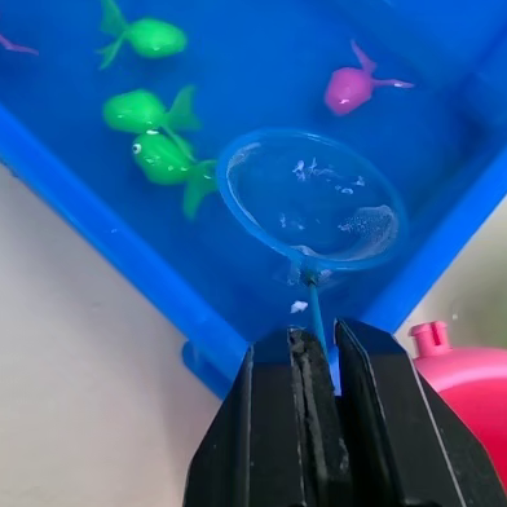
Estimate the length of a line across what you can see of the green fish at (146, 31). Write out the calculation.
Physical size ≈ 3.5 cm
Opposite edges: (101, 31), (184, 32)
Size in the image = sqrt((184 - 101)^2 + (32 - 31)^2) = 83 px
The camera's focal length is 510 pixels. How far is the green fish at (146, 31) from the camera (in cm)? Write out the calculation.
Distance from the camera = focal length * physical size / size in the image = 510 * 3.5 / 83 = 21.5 cm
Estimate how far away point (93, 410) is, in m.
0.193
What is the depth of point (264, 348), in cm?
7.8
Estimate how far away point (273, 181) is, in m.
0.193
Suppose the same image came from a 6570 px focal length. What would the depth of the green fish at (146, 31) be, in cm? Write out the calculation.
Distance from the camera = focal length * physical size / size in the image = 6570 * 3.5 / 83 = 277.0 cm
